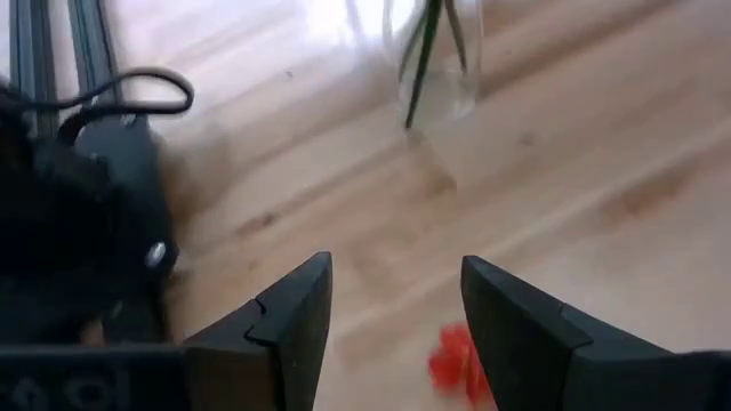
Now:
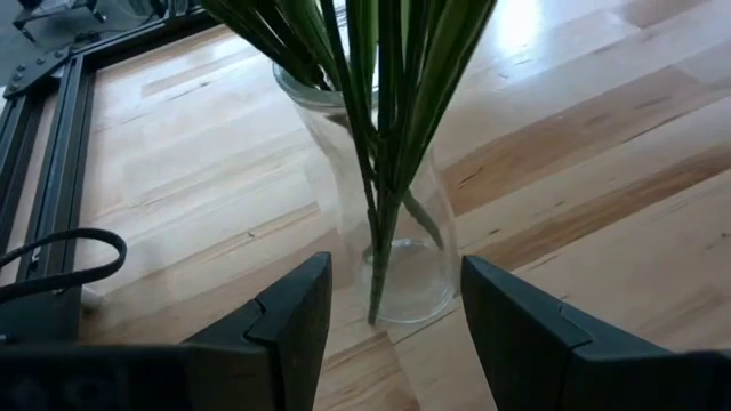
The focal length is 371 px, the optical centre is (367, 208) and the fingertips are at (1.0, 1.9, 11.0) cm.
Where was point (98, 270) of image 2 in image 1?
[162, 105]
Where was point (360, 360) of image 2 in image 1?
[400, 155]
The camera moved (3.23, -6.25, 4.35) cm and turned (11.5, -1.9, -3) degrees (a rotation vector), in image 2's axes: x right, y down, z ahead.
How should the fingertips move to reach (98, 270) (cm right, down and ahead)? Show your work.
In image 1: (162, 105)
Lens distortion: small
With the camera's turn undone = (162, 105) rotated by (-11.5, 1.9, 3) degrees = (188, 173)
Shift in y = 173 - 270 = -97 px
Pixels from centre = 173 - 208 = -35 px
Depth = (focal length * move down - pixels from centre * move ahead) / shift = (371 * (-6.25) - (-35) * 4.35) / (-97) = (-2318.75 - (-152.25)) / (-97) = -2166.5 / (-97) = 22.3 cm
Right of the camera ≈ -16.4 cm
Down from the camera ≈ 3.8 cm
Offset = (right, down, depth) - fingertips = (-16.4, 3.8, 22.3) - (1.0, 1.9, 11.0) = (-17.4, 1.9, 11.3) cm
Would the fingertips close on that exact spot? no
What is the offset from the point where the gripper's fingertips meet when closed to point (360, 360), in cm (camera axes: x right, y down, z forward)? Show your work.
In image 1: (400, 155)
Lens distortion: small
With the camera's turn undone = (400, 155) rotated by (-11.5, 1.9, 3) degrees = (413, 232)
Shift in y = 232 - 360 = -128 px
Pixels from centre = 232 - 208 = 24 px
Depth = (focal length * move down - pixels from centre * move ahead) / shift = (371 * (-6.25) - 24 * 4.35) / (-128) = (-2318.75 - 104.4) / (-128) = -2423.15 / (-128) = 18.9 cm
Right of the camera = (x - centre x) * depth / focal length = (360 - 367) * 18.9 / 371 = -0.4 cm
Down from the camera = (y - centre y) * depth / focal length = (360 - 208) * 18.9 / 371 = 7.7 cm
Offset = (right, down, depth) - fingertips = (-0.4, 7.7, 18.9) - (1.0, 1.9, 11.0) = (-1.4, 5.8, 7.9) cm
Would the fingertips close on that exact spot? no
